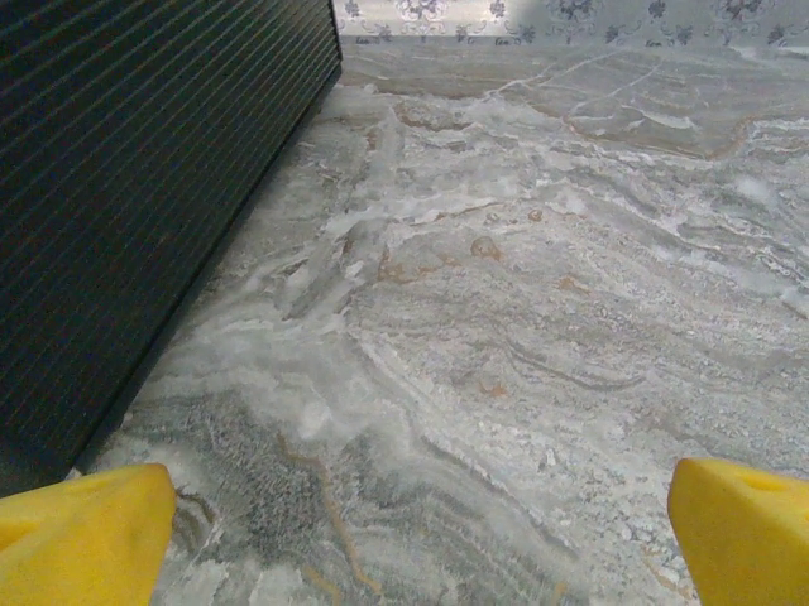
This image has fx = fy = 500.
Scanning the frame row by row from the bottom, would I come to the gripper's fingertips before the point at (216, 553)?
Nope.
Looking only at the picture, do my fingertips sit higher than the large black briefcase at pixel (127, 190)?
Nope.
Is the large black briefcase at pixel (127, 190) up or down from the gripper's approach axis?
Move up.
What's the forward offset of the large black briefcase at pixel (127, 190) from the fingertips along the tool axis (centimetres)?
I'd say 9.5 cm.
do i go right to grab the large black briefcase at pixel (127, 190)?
Nope.
